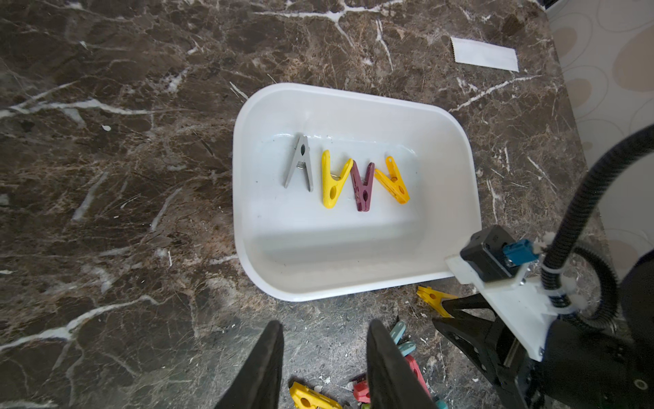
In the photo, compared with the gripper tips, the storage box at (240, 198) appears higher.
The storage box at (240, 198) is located 105 millimeters from the end effector's fingertips.
